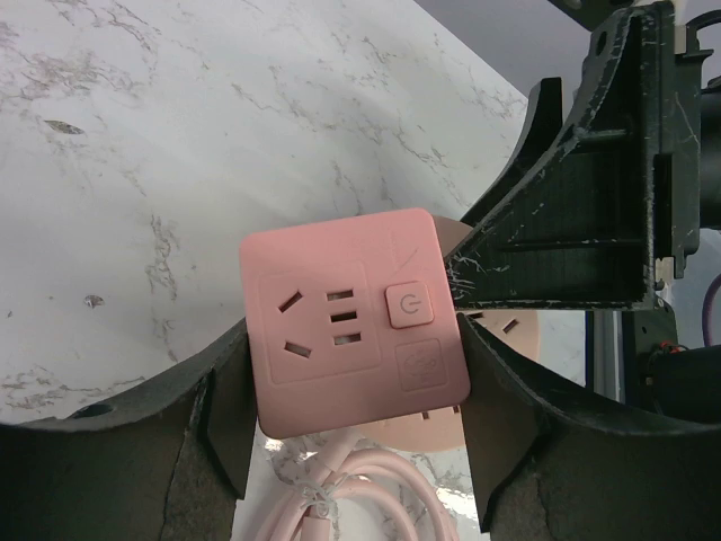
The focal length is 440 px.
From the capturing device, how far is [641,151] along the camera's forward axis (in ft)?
0.477

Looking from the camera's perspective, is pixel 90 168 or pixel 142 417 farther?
pixel 90 168

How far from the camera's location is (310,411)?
0.382ft

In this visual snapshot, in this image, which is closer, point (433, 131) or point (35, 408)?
point (35, 408)

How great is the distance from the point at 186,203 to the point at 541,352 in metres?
0.253

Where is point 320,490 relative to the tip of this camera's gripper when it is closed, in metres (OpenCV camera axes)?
(-0.018, 0.075, 0.039)

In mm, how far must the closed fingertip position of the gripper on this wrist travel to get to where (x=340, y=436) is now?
73

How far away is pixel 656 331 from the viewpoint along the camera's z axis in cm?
39.0

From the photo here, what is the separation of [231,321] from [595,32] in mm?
188

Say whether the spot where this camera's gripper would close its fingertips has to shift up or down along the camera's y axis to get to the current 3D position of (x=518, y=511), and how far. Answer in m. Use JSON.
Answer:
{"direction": "down", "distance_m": 0.028}

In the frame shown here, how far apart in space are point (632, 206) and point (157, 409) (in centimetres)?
15.7

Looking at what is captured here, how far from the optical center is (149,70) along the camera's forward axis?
224 mm

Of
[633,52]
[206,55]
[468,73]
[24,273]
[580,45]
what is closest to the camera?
[633,52]

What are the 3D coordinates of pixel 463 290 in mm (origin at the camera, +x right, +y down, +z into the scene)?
(37, 7, 168)

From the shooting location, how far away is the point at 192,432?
8.0 cm

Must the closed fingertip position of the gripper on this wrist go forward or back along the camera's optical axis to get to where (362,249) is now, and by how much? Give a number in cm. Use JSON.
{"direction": "back", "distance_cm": 2.3}

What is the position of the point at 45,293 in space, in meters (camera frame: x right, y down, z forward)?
(-0.124, 0.008, 0.169)

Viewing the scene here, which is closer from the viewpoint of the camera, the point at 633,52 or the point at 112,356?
the point at 633,52

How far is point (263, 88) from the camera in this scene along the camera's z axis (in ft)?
0.851

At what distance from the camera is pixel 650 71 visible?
0.464 feet

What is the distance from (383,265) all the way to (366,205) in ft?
0.496

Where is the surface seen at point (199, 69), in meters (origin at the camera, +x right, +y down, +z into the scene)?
(-0.092, -0.111, 0.240)

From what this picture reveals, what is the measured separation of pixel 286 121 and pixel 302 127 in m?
0.010

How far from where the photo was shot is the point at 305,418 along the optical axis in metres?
0.116

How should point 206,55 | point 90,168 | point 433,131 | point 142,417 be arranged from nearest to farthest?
1. point 142,417
2. point 90,168
3. point 206,55
4. point 433,131

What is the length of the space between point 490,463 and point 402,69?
30.8 cm

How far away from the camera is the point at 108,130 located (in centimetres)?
20.3
